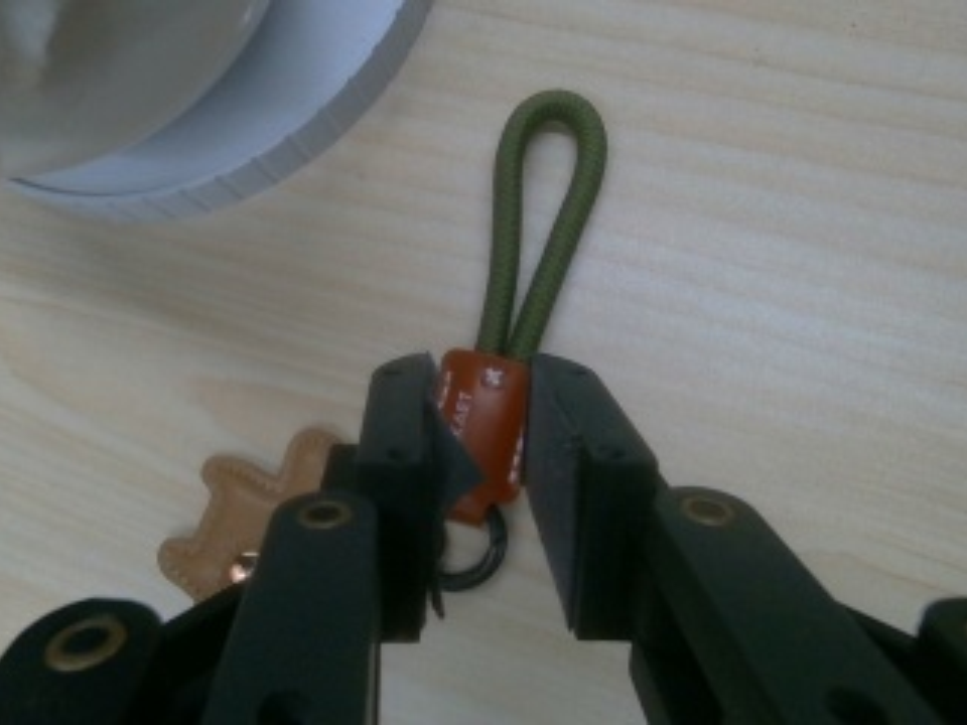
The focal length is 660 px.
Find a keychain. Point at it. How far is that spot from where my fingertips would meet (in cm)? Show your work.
Where the fingertips would meet: pixel (470, 400), depth ≈ 11.2 cm
Keychain: pixel (485, 379), depth ≈ 14.7 cm
Forward = object depth − fingertip depth = 14.7 − 11.2 = 3.5 cm
Right of the fingertips ≈ 0.6 cm
Down from the fingertips ≈ -0.3 cm
Distance = √(forward² + right² + down²) = √(3.5² + 0.6² + (-0.3)²) = 3.6 cm
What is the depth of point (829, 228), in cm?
15.7
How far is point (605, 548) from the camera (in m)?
0.078
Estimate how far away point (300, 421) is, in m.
0.176
